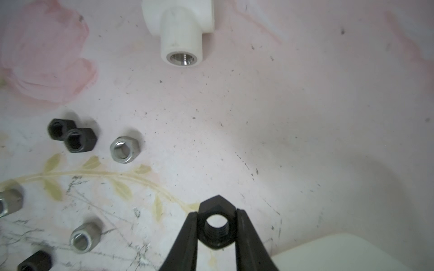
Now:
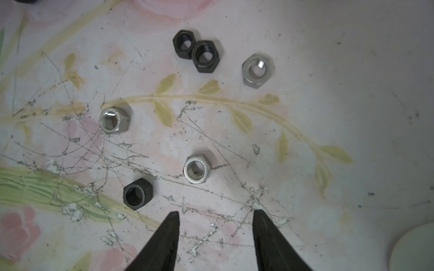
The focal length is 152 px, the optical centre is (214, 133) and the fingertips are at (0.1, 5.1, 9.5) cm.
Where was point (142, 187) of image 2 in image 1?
[34, 264]
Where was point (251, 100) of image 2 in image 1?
[128, 171]
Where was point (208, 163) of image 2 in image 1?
[97, 230]
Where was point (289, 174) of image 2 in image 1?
[166, 230]
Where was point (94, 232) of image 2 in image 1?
out of view
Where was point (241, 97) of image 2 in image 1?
[120, 169]
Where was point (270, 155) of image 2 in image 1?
[149, 216]
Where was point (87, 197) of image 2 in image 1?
out of view
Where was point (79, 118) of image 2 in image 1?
out of view
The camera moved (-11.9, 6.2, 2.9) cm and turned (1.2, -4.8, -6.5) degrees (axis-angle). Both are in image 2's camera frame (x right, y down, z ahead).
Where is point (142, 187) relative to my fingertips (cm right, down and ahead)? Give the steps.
In image 1: (34, 264)
Lens distortion: small
Without the rotation = (34, 264) rotated by (-1.2, 4.8, 6.5) degrees = (47, 238)
Parallax in x = 47 − 142 = -95 px
Pixels from centre = 47 − 214 = -167 px
Depth = (focal length × move right − pixels from centre × move ahead) / parallax = (152 × (-11.9) − (-167) × 2.9) / (-95) = (-1808.8 − (-484.3)) / (-95) = -1324.5 / (-95) = 13.9 cm
Right of the camera ≈ -6.7 cm
Down from the camera ≈ 4.7 cm
Offset = (right, down, depth) − fingertips = (-6.7, 4.7, 13.9) − (0.1, 5.1, 9.5) = (-6.8, -0.4, 4.4) cm
Would closing now pinch that exact spot? no
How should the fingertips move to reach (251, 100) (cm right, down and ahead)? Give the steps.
In image 1: (128, 171)
Lens distortion: small
Without the rotation = (128, 171) rotated by (-1.2, 4.8, 6.5) degrees = (140, 164)
Parallax in x = 140 − 251 = -111 px
Pixels from centre = 140 − 214 = -74 px
Depth = (focal length × move right − pixels from centre × move ahead) / parallax = (152 × (-11.9) − (-74) × 2.9) / (-111) = (-1808.8 − (-214.6)) / (-111) = -1594.2 / (-111) = 14.4 cm
Right of the camera ≈ 3.4 cm
Down from the camera ≈ -2.9 cm
Offset = (right, down, depth) − fingertips = (3.4, -2.9, 14.4) − (0.1, 5.1, 9.5) = (3.3, -8.0, 4.9) cm
Would closing now pinch that exact spot? no
